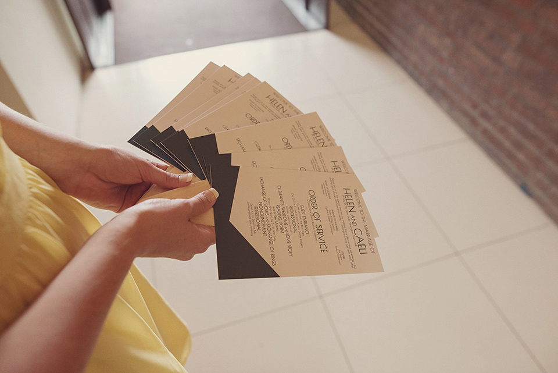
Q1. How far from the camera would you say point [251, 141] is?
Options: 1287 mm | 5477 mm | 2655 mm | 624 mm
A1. 624 mm

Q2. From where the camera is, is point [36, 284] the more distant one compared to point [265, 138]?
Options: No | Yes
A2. No

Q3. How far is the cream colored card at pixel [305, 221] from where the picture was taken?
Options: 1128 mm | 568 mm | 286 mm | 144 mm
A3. 568 mm

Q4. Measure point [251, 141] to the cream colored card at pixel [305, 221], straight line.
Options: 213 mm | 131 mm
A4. 131 mm

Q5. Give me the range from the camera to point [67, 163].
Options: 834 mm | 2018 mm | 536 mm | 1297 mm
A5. 536 mm

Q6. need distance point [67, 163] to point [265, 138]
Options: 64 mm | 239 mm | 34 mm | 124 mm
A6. 239 mm

